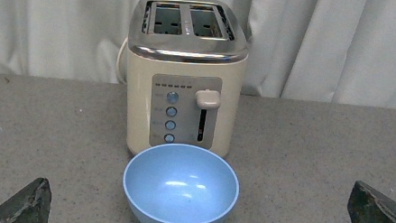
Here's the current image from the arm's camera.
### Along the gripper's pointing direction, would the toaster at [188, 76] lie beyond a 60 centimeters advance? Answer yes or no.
No.

